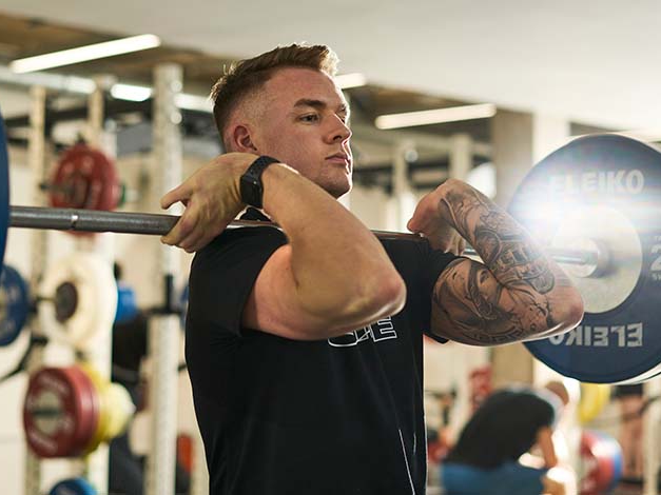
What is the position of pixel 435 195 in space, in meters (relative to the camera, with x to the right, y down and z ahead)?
(0.17, -0.08, 1.80)

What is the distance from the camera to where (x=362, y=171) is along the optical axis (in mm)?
7712

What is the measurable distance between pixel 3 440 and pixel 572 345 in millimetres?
5705

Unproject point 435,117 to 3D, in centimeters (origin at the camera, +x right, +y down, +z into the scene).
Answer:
(75, -93, 805)

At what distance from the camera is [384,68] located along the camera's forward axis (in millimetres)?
5322

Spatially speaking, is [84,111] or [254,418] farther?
[84,111]

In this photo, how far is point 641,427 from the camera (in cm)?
934

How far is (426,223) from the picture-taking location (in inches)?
71.3

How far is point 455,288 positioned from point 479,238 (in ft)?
0.28

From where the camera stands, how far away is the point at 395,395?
159 centimetres

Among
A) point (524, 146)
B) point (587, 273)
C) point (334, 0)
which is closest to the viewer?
point (587, 273)

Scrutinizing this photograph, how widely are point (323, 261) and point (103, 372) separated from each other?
12.9 feet

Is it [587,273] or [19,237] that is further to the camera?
[19,237]

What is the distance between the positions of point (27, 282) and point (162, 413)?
857 mm

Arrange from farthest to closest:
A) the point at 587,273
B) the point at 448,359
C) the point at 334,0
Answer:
the point at 448,359 > the point at 334,0 > the point at 587,273

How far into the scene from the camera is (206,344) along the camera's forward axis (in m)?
1.52

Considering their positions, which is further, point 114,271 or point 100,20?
point 114,271

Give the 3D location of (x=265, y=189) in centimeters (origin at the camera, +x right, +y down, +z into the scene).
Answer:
(-8, -8, 145)

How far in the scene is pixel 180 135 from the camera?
18.3ft

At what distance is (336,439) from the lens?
1494 mm

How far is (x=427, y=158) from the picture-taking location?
32.1ft

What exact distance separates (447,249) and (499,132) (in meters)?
4.79

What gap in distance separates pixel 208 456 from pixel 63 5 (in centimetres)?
302
